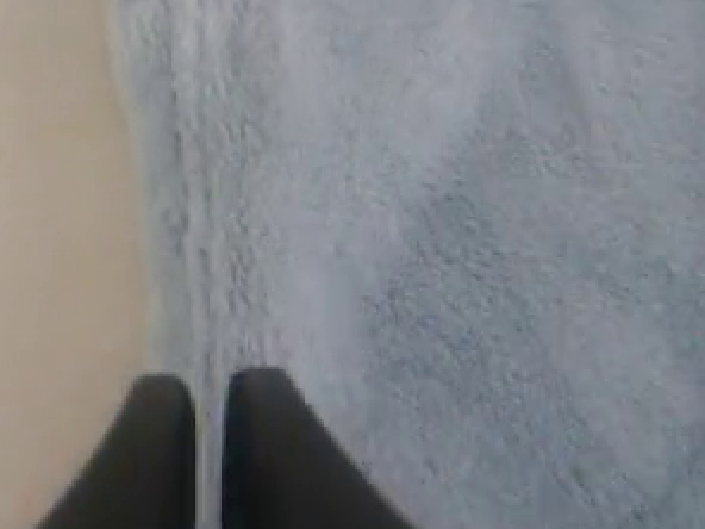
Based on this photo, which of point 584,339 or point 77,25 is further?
point 77,25

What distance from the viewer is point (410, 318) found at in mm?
220

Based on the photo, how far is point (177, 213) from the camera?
230 mm

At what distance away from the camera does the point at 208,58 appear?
0.748 ft

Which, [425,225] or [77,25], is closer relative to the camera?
[425,225]

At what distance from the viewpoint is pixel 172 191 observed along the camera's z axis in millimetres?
230

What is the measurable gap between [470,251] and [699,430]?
1.92 inches

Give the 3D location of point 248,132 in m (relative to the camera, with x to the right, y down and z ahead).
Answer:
(-0.020, -0.026, 0.225)

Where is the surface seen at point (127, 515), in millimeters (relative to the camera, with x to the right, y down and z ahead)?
(-17, 18, 86)

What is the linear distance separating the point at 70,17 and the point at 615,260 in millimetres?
121

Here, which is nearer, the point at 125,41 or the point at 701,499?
the point at 701,499

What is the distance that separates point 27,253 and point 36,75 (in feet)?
0.127

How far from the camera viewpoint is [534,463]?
216 mm

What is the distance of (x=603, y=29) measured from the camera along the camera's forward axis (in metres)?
0.222

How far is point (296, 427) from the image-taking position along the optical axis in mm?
103

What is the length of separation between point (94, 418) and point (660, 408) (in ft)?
0.349

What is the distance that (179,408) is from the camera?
107mm

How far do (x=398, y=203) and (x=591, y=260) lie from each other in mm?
35

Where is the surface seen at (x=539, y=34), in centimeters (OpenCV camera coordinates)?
(3.4, -4.3, 22.3)

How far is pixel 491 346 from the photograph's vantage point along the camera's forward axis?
8.57 inches
